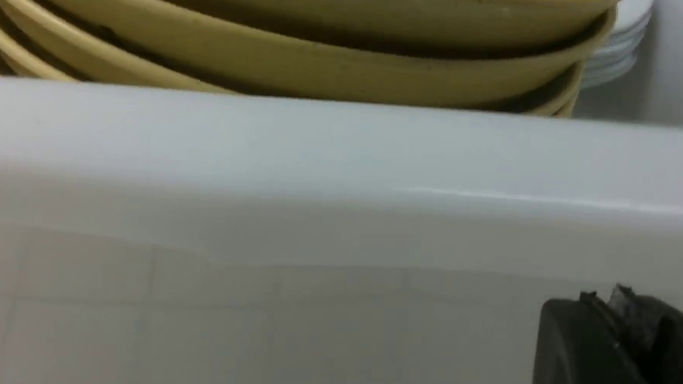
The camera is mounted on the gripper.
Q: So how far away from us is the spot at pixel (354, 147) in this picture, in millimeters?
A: 133
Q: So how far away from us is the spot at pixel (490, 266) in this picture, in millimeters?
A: 137
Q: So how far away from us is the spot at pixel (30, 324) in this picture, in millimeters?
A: 183
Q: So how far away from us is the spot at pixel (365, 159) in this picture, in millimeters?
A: 132
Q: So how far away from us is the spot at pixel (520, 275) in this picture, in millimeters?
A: 139
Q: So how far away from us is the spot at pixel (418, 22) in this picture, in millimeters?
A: 161
